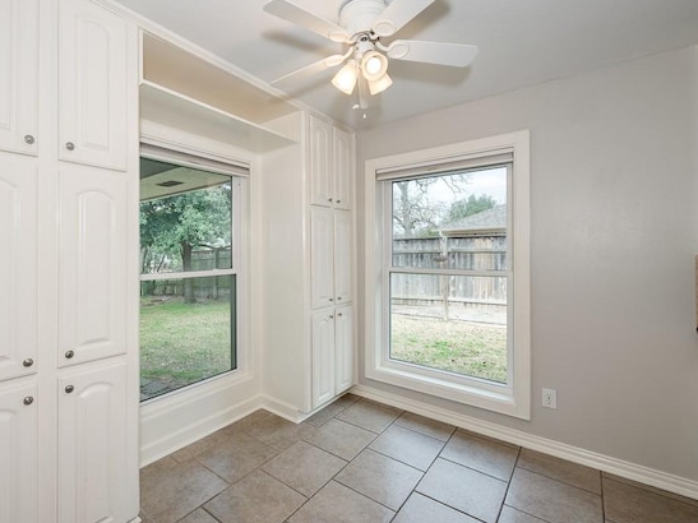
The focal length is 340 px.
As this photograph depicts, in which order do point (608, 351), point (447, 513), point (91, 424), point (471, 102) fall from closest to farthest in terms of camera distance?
1. point (91, 424)
2. point (447, 513)
3. point (608, 351)
4. point (471, 102)

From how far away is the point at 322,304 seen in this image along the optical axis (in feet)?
8.74

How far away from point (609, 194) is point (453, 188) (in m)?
0.99

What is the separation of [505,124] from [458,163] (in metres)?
0.39

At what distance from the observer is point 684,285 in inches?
74.6

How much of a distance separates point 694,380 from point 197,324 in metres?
3.03

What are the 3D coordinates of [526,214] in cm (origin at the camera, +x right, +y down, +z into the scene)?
(117, -31, 228)

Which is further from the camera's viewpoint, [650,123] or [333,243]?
[333,243]

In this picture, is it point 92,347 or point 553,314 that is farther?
point 553,314

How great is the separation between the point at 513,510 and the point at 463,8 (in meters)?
2.44

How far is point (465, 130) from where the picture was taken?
8.20 feet

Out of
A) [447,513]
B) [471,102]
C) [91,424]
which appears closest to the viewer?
[91,424]

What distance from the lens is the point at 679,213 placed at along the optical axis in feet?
6.21

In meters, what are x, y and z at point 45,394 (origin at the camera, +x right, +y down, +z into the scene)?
(-1.20, 0.53, 1.28)

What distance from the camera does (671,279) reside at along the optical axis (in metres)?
1.92

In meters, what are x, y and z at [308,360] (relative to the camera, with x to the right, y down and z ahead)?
(-0.31, 0.74, 2.54)

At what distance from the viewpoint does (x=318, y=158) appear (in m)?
2.60

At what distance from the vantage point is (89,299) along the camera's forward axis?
1396mm

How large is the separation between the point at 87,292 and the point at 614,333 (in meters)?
2.78

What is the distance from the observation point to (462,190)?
8.77 ft

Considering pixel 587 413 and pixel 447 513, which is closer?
pixel 447 513

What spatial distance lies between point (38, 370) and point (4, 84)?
1081mm

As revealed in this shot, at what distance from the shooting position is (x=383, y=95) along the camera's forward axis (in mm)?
2336
